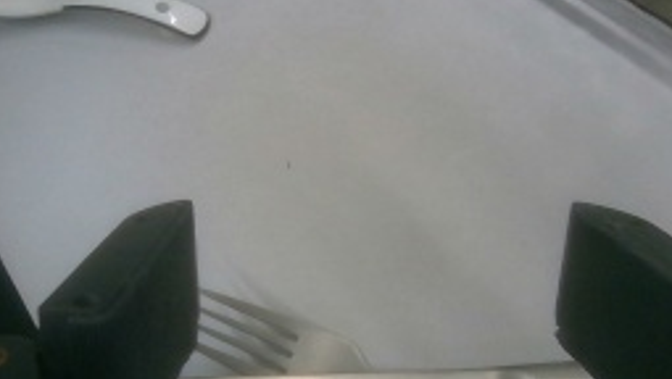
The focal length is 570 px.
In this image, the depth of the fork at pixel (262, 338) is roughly 7.5 in.
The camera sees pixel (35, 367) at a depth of 2.5 in.
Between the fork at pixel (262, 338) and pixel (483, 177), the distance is 3.9 in.
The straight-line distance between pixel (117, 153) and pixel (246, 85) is 2.4 in.
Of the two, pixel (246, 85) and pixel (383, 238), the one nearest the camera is pixel (383, 238).
